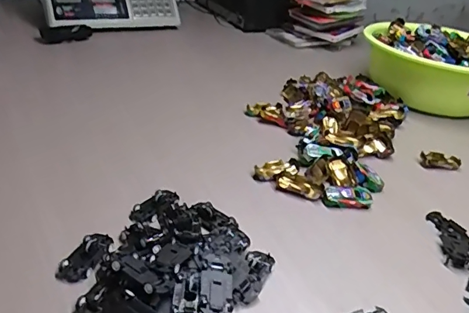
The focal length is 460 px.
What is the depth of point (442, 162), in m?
0.72
